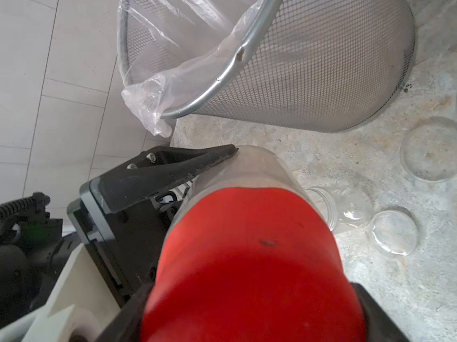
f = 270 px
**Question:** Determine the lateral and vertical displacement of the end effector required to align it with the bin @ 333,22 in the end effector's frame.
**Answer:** You'd move 6.4 centimeters to the right and 7.1 centimeters up.

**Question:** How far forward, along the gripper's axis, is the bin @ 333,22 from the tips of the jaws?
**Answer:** Roughly 16.2 centimeters ahead of the tips.

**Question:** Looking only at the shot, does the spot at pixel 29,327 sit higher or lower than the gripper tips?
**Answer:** In the shot, the spot at pixel 29,327 appears lower than the gripper tips.

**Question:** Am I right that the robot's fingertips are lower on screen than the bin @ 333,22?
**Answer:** Yes.

